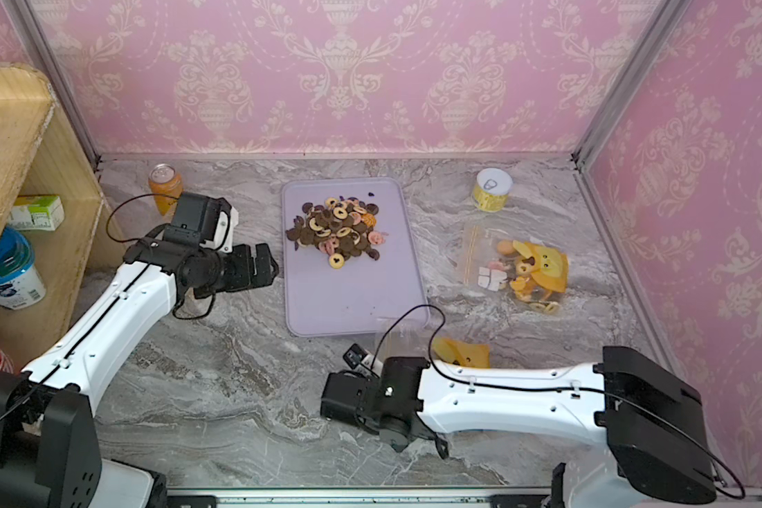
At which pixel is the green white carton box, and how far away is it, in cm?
(41, 212), 79.1 cm
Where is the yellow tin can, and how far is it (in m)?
(491, 187), 1.099 m
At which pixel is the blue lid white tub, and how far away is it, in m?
(10, 281), 0.683 m
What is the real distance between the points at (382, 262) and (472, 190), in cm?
27.6
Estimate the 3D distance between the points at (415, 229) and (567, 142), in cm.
47.7
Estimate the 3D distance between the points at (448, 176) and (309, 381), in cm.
58.2
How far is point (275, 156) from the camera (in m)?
1.25
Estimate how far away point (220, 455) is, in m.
0.82
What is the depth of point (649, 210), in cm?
103.9
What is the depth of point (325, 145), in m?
1.25
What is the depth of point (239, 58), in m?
1.05
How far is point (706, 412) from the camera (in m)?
0.90
